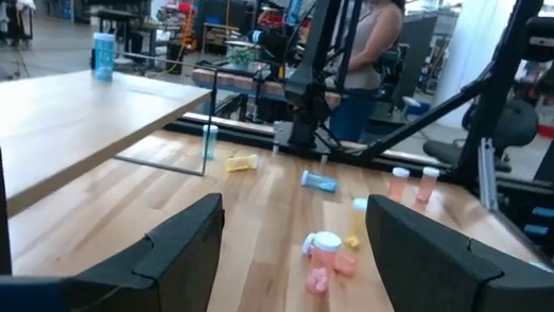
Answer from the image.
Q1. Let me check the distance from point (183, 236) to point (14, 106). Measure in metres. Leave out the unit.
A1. 0.319

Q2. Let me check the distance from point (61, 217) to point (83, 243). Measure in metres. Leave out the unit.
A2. 0.065

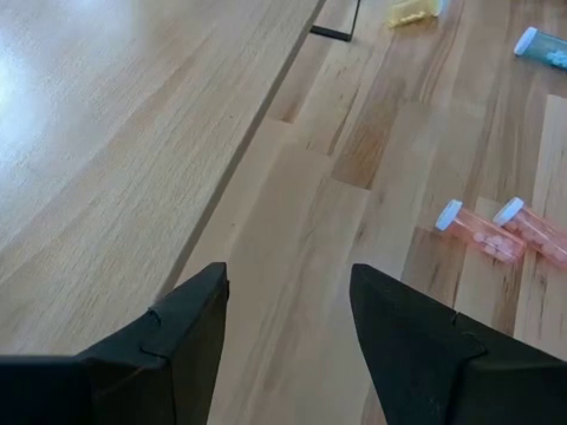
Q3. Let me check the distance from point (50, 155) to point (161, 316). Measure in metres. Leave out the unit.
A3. 0.154

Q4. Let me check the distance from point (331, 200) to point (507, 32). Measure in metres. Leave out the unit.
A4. 0.293

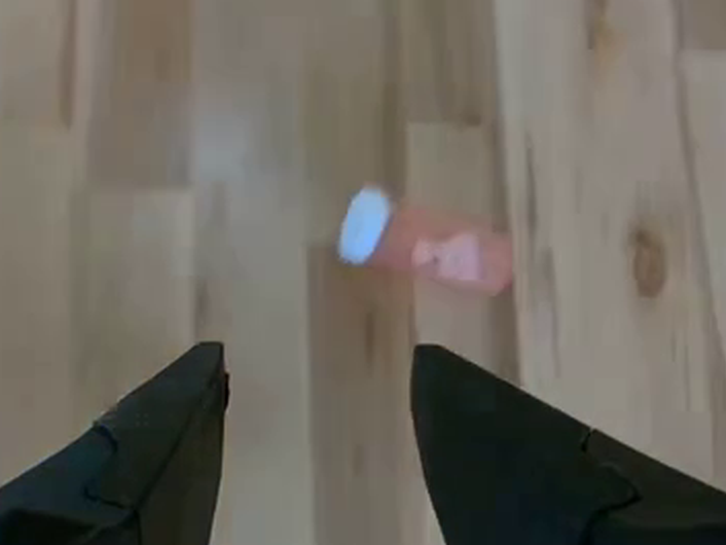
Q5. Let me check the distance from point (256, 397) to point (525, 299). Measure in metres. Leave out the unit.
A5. 0.118

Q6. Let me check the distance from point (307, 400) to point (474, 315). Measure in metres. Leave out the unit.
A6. 0.076

